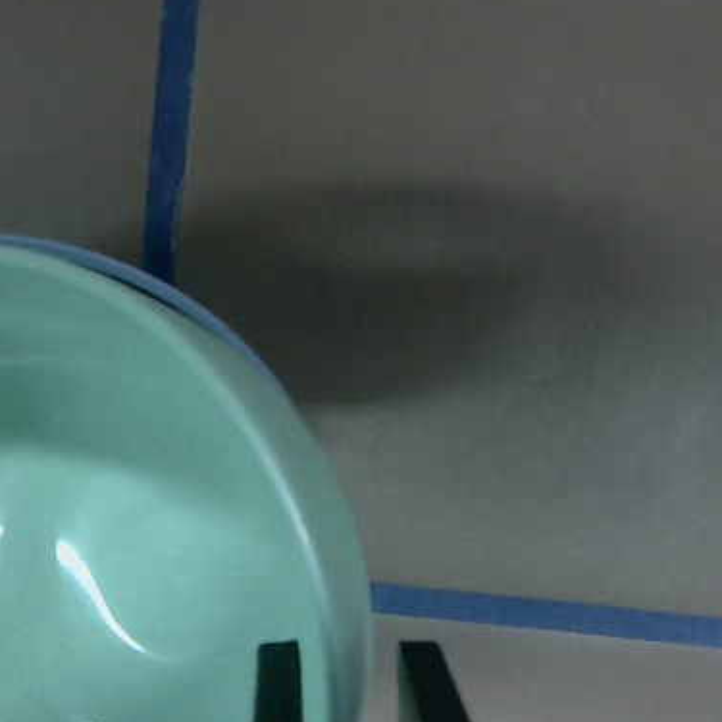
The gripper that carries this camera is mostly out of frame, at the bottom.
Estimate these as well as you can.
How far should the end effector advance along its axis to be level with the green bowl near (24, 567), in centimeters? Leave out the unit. 8.3
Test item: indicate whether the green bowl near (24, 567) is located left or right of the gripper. left
